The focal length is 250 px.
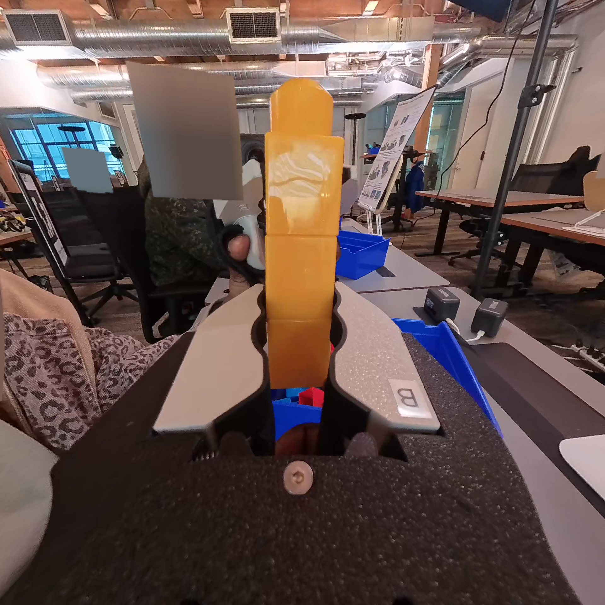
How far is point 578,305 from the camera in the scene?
1.941 metres

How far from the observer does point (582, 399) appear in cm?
40.0

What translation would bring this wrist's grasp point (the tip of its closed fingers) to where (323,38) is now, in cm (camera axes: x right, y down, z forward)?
(29.1, -368.7, 341.4)

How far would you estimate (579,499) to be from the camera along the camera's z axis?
284 millimetres

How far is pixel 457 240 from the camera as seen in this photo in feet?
12.307

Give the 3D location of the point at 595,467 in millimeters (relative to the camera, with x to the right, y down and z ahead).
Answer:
(356, 201, 309)

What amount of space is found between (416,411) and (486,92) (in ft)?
23.396

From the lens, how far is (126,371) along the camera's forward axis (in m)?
0.287

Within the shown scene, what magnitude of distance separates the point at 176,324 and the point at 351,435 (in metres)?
1.073

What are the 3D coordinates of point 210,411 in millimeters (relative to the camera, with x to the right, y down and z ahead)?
(-24, 28, 66)

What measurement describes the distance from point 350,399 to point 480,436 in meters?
0.032

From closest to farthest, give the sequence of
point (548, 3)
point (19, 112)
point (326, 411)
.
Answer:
point (326, 411)
point (548, 3)
point (19, 112)

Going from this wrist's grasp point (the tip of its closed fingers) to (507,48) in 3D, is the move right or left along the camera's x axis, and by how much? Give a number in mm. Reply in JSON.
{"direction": "right", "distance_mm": 2953}

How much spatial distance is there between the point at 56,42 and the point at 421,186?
17.638ft

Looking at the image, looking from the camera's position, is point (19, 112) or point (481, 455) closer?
point (481, 455)

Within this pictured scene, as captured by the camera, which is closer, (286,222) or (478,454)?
(478,454)

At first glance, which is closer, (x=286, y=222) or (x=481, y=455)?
(x=481, y=455)

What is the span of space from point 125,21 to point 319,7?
2717 mm

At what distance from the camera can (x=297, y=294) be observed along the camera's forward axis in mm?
115

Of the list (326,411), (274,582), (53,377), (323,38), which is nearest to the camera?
(274,582)

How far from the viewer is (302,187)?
0.101 m

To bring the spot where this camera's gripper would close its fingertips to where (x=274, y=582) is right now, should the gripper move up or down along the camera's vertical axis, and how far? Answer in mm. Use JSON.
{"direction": "down", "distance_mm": 51}

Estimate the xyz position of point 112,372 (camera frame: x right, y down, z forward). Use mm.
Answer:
(-211, 78, 282)

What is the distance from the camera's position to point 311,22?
3.444 m

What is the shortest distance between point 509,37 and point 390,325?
5843 mm

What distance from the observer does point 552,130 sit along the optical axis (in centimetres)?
417.7

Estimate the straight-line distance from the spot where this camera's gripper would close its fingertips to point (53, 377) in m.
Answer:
0.285
